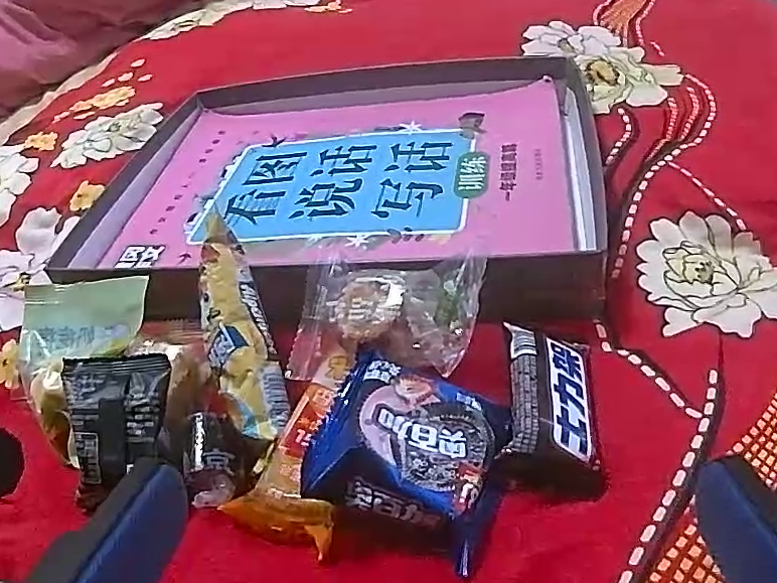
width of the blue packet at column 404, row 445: 67 millimeters
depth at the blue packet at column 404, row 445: 201 millimeters
